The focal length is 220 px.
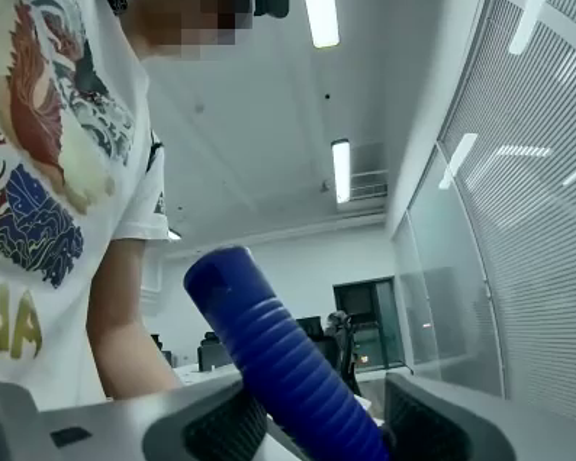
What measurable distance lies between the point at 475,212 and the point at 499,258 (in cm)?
37.9

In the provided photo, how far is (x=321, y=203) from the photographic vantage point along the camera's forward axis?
4.425 meters

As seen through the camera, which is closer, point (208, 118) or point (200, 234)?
point (208, 118)

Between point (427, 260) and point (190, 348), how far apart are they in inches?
180.51

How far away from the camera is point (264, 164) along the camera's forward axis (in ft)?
11.750

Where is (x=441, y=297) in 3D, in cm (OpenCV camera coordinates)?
(154.2, 65.0, 178.7)

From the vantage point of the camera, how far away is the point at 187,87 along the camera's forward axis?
2.318 metres

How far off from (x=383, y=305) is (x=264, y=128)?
3.681 meters

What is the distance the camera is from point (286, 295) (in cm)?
412.6

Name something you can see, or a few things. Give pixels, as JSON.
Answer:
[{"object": "ribbed blue grip", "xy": [292, 376]}]

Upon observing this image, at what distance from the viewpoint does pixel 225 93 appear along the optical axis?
247.6 cm

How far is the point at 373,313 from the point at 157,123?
465.0 cm

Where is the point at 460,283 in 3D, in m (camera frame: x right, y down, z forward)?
(1.398, 0.397, 1.401)

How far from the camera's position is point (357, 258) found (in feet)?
13.219

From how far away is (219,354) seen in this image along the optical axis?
2.049m

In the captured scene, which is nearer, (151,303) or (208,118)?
(208,118)

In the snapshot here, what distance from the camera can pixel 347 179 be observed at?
2.785 meters

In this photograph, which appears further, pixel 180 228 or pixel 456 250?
pixel 180 228
